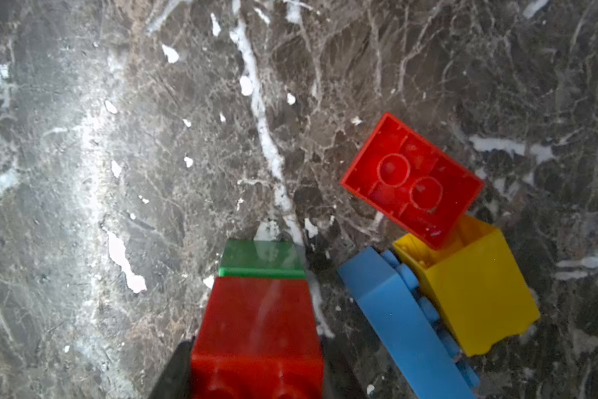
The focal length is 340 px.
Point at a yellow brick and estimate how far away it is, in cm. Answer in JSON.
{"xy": [473, 298], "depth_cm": 13.0}
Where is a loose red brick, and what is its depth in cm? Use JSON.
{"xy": [412, 179], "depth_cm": 13.5}
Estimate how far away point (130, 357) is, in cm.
16.8
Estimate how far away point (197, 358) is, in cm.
8.2
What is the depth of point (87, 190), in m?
0.158
